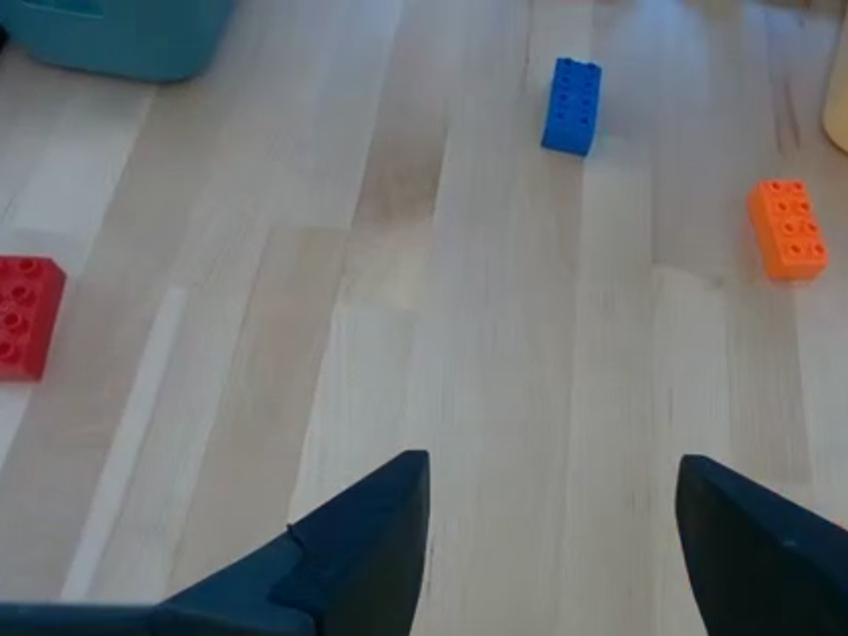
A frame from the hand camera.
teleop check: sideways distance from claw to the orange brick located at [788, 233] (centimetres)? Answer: 17.4 centimetres right
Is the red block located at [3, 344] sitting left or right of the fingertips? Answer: left
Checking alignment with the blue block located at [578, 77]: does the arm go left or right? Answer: right
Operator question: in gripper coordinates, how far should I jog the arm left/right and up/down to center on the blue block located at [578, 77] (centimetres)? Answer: 4.5 centimetres right, then 9.2 centimetres up
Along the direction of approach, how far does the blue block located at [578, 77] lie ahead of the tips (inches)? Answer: roughly 15.5 inches
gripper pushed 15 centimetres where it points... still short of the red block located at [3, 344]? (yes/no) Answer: yes
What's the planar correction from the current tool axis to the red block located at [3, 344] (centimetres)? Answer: 25.7 centimetres left, then 4.2 centimetres down
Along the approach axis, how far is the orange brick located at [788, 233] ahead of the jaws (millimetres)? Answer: roughly 323 millimetres
